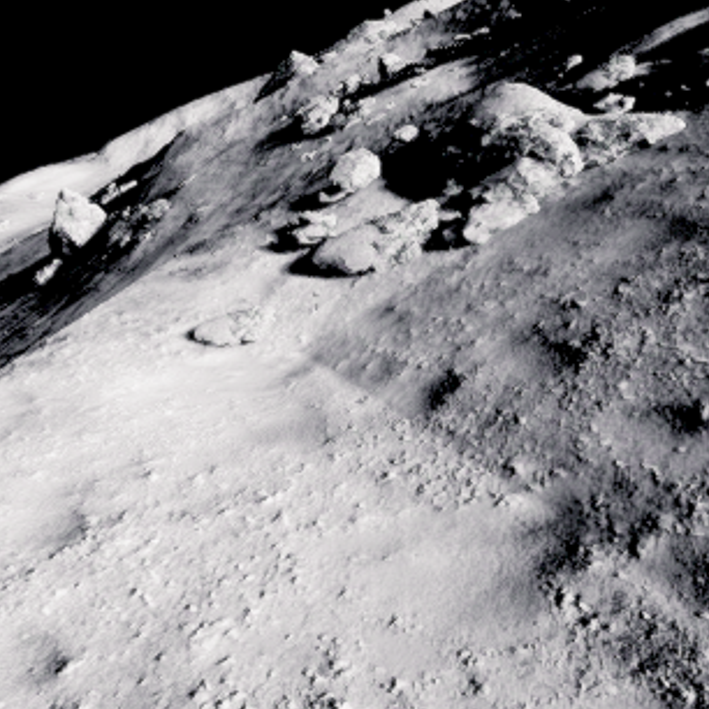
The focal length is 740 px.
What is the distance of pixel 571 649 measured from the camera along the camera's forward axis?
12.5 feet

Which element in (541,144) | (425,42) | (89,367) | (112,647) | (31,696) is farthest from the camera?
(425,42)

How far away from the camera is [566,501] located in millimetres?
5033

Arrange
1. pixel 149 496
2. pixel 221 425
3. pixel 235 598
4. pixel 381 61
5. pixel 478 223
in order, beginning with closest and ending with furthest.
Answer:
1. pixel 235 598
2. pixel 149 496
3. pixel 221 425
4. pixel 478 223
5. pixel 381 61

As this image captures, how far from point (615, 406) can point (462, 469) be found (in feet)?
3.76

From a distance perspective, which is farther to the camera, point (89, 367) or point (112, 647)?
point (89, 367)

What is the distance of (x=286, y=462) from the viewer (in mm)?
6056

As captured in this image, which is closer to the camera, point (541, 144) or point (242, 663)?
point (242, 663)

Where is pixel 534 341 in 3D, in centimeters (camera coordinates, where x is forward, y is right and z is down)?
(696, 151, -14)

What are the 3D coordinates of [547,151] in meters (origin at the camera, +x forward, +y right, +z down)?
(10.42, 2.51, -2.76)

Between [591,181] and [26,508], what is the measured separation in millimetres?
7890

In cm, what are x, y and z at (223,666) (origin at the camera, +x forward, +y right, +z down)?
(387, -69, 157)

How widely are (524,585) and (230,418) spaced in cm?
346

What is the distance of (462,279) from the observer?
29.2 ft

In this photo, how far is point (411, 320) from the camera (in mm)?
8416

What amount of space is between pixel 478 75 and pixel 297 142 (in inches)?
323

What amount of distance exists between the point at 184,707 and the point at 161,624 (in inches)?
27.1

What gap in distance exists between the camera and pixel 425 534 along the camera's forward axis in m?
4.87

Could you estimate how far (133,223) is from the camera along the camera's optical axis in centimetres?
3540

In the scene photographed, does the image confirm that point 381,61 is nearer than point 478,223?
No

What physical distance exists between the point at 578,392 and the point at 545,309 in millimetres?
1570

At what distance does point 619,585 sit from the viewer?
425 cm

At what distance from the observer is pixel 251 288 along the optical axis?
10339 mm
